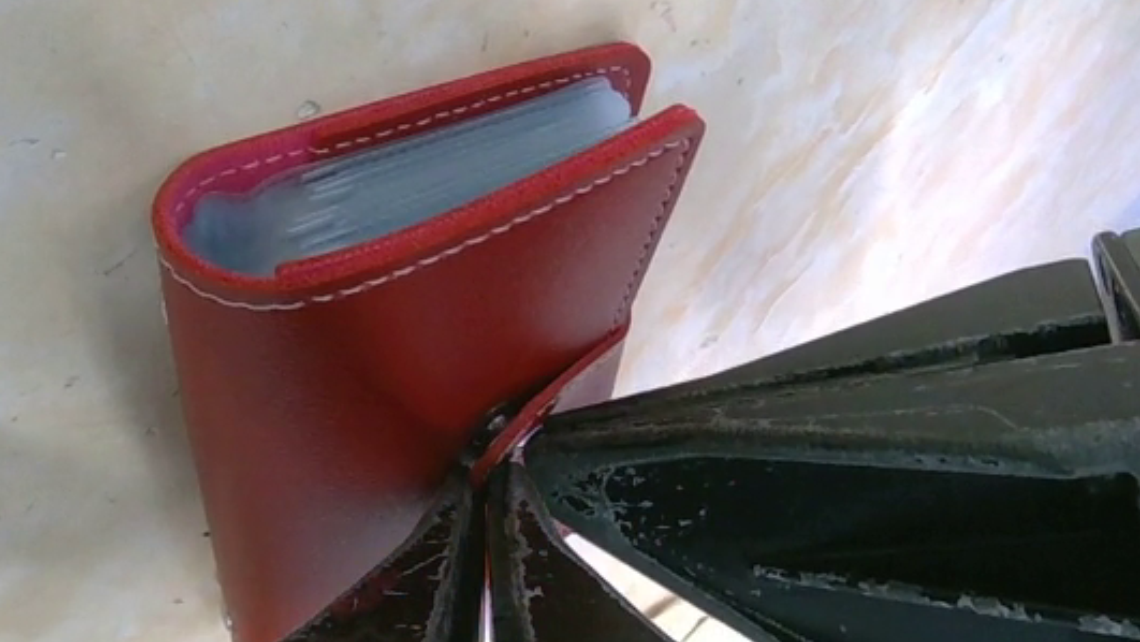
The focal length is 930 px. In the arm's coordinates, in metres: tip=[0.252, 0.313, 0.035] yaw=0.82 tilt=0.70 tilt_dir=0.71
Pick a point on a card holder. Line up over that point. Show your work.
Card holder: at (366, 342)
Where the gripper would land: (394, 377)
Offset right in the image ~ -0.017 m
Offset up in the image ~ 0.049 m
Image right, in the arm's axes = (cos(yaw), sin(yaw)) = (cos(0.82), sin(0.82)) = (0.682, 0.731)
Image up, in the arm's axes = (-sin(yaw), cos(yaw)) = (-0.731, 0.682)
Move = offset right * image right + offset up * image up = -0.017 * (0.682, 0.731) + 0.049 * (-0.731, 0.682) = (-0.047, 0.021) m
Target = tip + move = (0.252, 0.313) + (-0.047, 0.021) = (0.205, 0.334) m
Length of the move = sqrt((-0.047)**2 + 0.021**2) = 0.051 m
Lined up before the move (within 0.02 m)? 0.051 >= 0.02, so no
